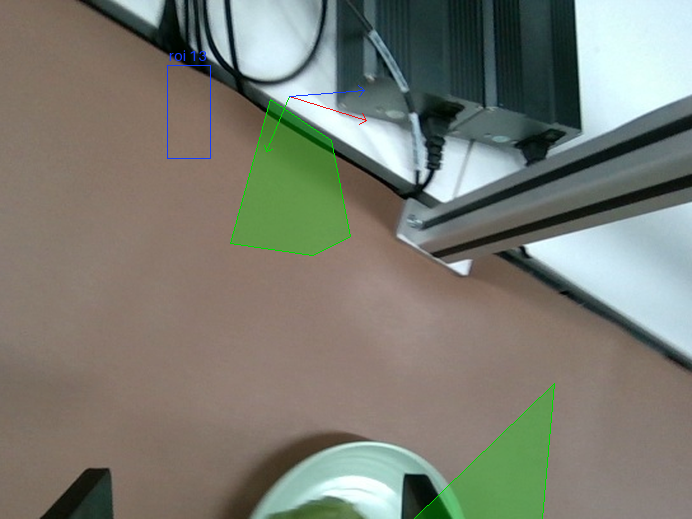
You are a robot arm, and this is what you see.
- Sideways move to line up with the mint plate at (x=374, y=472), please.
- 8 cm to the right.
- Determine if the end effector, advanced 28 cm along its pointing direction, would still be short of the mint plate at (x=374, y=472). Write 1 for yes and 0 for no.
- 0
